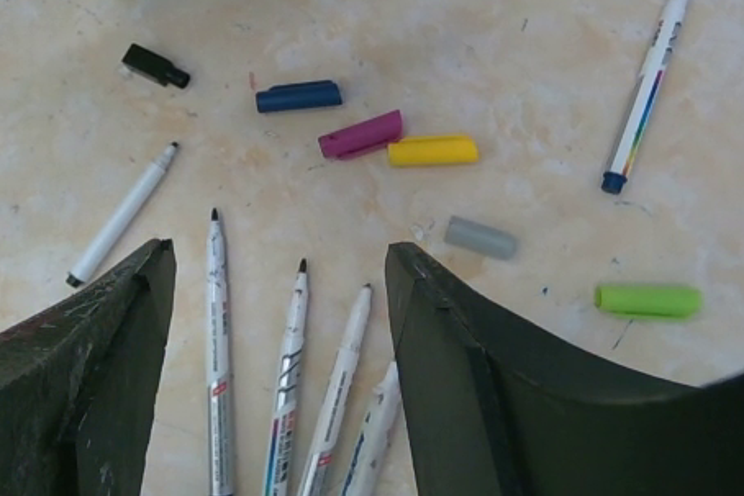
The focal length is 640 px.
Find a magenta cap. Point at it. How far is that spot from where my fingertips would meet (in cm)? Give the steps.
Where the fingertips would meet: pixel (282, 254), depth ~ 14.9 cm
Magenta cap: pixel (369, 136), depth ~ 30.8 cm
Ahead = object depth - fingertip depth = 30.8 - 14.9 = 15.9 cm
Right of the fingertips ~ 3.8 cm
Down from the fingertips ~ -3.5 cm
Distance = sqrt(ahead**2 + right**2 + down**2) = sqrt(15.9**2 + 3.8**2 + (-3.5)**2) = 16.7 cm
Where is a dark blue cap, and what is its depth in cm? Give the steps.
Position in the image: (322, 92)
Opposite edges: (256, 100), (339, 92)
Span in the image = sqrt((339 - 256)**2 + (100 - 92)**2) = 83 px
Real span ~ 4.1 cm
Depth = focal length * real span / span in the image = 640 * 4.1 / 83 = 31.6 cm
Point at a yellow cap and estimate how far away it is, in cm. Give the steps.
Position in the image: (449, 149)
Opposite edges: (388, 152), (477, 149)
Span in the image = sqrt((477 - 388)**2 + (152 - 149)**2) = 89 px
Real span ~ 4.1 cm
Depth = focal length * real span / span in the image = 640 * 4.1 / 89 = 29.5 cm
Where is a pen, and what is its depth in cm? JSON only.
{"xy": [656, 59], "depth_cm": 30.6}
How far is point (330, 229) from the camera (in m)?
0.309
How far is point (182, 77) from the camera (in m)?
0.325
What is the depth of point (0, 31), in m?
0.349
